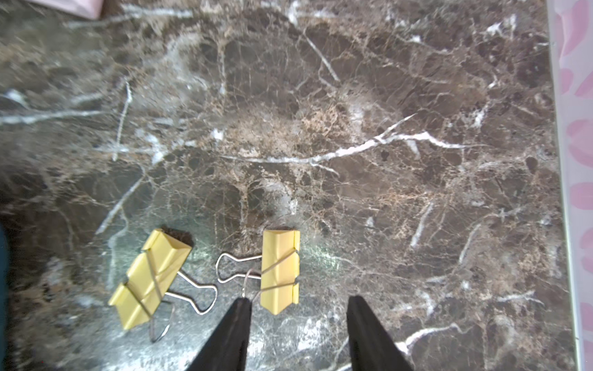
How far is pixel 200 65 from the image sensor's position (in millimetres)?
170

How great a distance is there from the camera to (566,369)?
240 mm

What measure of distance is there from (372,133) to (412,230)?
3.46 inches

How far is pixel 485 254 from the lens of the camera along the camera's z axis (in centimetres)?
22.2

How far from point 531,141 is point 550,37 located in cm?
11.6

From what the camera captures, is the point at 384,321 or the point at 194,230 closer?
the point at 194,230

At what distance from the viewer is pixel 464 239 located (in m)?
0.217

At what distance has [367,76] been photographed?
7.90 inches

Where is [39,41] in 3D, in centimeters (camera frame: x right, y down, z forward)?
(-17.0, -8.9, 14.9)

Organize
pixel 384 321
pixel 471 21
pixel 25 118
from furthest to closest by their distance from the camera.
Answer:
pixel 471 21
pixel 384 321
pixel 25 118

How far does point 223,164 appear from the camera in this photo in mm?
172

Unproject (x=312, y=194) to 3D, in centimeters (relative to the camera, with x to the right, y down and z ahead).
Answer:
(1.3, 0.7, 18.6)

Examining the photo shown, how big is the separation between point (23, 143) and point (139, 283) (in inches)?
4.41

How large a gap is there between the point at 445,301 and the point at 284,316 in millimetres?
148

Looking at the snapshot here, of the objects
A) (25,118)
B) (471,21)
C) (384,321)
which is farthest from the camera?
(471,21)

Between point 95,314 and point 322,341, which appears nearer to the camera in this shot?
point 95,314

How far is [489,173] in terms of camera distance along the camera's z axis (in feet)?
0.744

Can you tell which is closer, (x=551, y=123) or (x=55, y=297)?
(x=55, y=297)

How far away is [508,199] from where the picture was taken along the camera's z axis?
0.231 metres

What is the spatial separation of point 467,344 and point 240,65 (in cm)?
30.2

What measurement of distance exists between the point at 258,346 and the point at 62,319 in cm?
12.8

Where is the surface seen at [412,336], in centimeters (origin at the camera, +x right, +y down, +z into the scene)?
(10.1, 12.2, 20.2)

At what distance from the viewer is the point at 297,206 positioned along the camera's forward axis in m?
0.183
